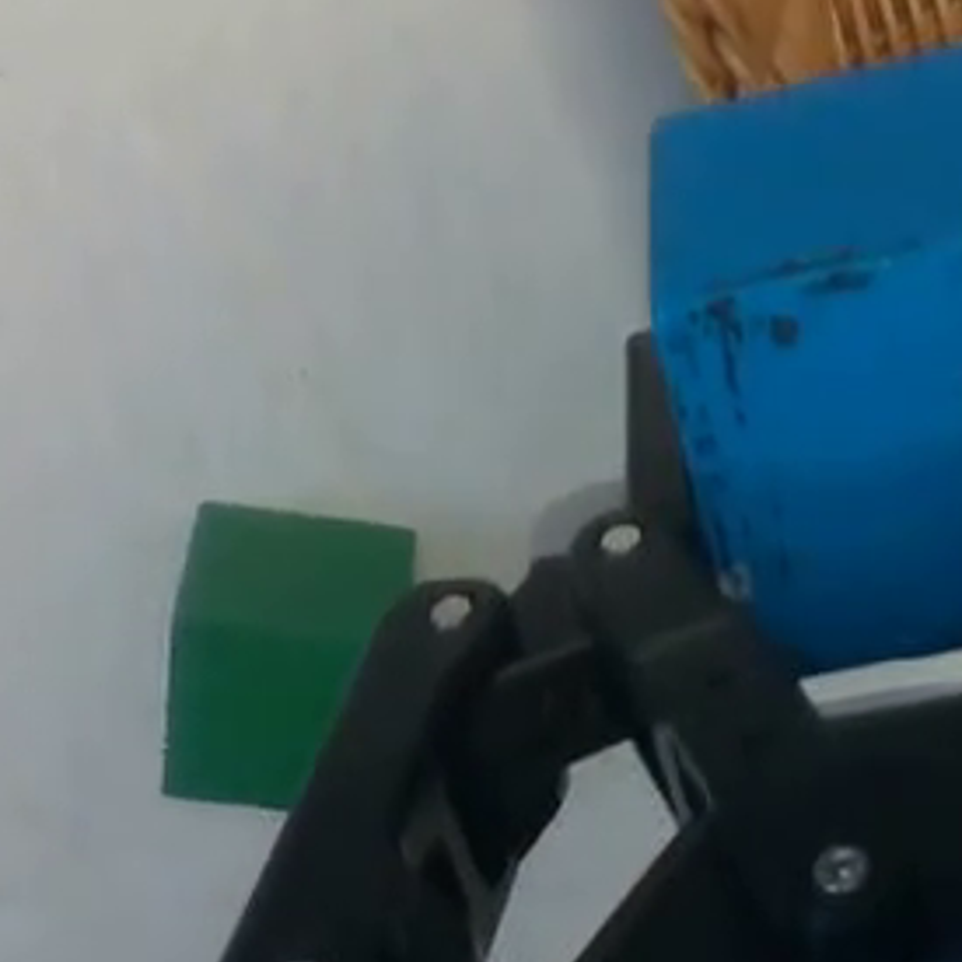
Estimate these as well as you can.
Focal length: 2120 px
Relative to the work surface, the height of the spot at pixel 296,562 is 0.8 inches.
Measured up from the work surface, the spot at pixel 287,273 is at 0.0 inches.
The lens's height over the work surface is 17.1 inches.
